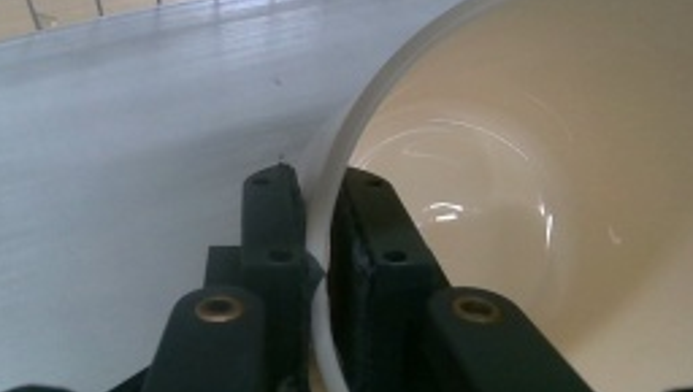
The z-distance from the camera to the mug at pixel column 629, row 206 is 17.5cm.
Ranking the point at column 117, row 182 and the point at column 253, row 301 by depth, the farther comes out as the point at column 117, row 182.
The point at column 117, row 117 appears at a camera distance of 20.1cm.
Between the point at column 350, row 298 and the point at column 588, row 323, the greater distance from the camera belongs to the point at column 588, row 323.
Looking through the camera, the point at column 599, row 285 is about 18.2cm away.
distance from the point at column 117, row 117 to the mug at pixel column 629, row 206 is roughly 16.4cm
